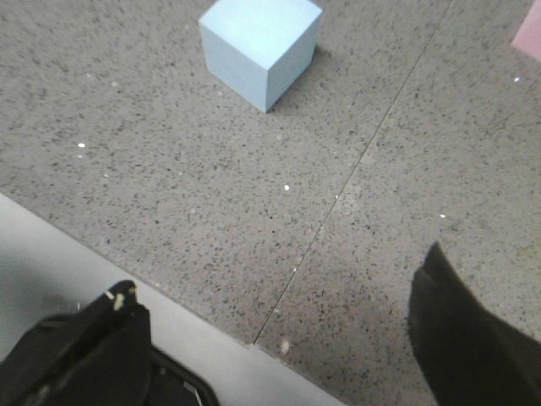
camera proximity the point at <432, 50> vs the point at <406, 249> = the point at <406, 249>
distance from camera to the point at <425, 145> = 32.6 cm
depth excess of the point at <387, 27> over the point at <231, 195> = 5.0 cm
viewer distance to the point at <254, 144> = 31.7 cm
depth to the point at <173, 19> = 34.4 cm
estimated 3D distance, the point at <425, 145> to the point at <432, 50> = 8.7 cm
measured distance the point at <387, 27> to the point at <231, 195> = 19.8 cm
